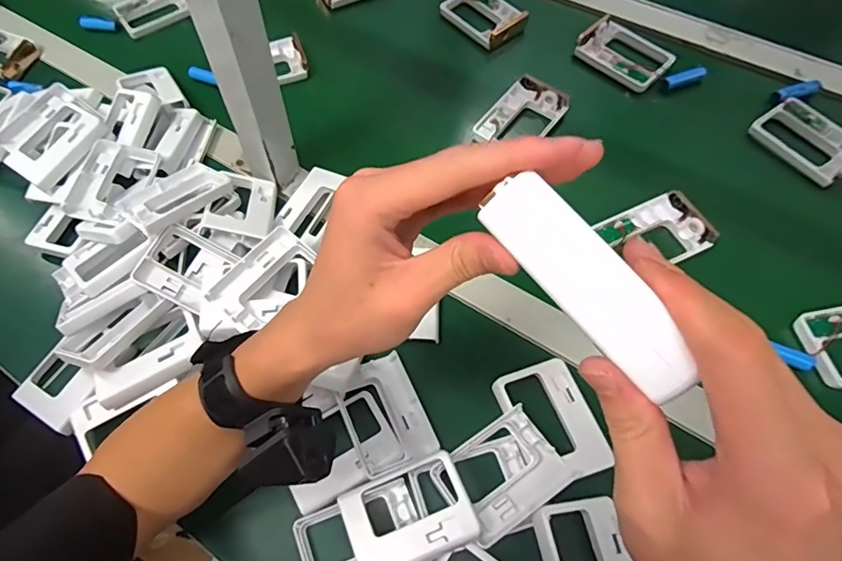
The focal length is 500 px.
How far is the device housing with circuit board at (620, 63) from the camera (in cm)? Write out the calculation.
Edge pixels: (583, 31), (661, 77)
Real size ~ 10.6 cm
Apparent size = sqrt((661 - 583)**2 + (77 - 31)**2) = 91 px
Depth = focal length * real size / apparent size = 500 * 10.6 / 91 = 58.2 cm
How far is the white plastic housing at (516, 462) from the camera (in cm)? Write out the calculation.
Edge pixels: (478, 542), (572, 469)
Real size ~ 9.2 cm
Apparent size = sqrt((572 - 478)**2 + (542 - 469)**2) = 119 px
Depth = focal length * real size / apparent size = 500 * 9.2 / 119 = 38.7 cm
